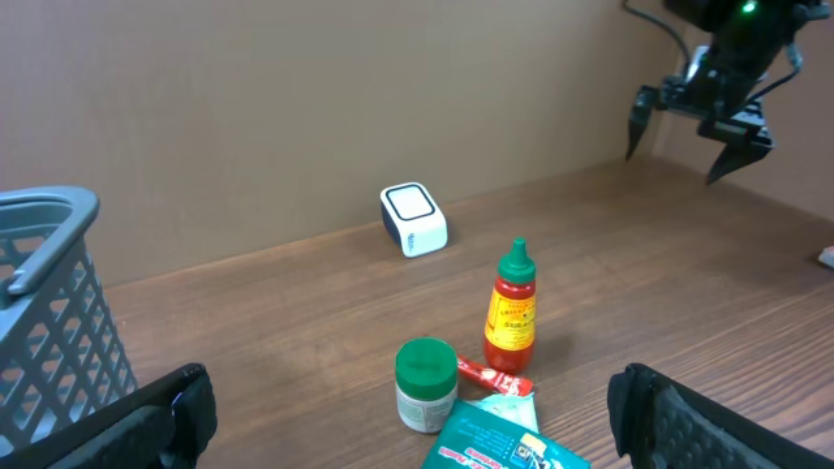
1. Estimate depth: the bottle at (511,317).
In this image, the depth of the bottle at (511,317) is roughly 471 mm.
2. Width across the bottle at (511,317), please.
The bottle at (511,317) has a width of 49 mm.
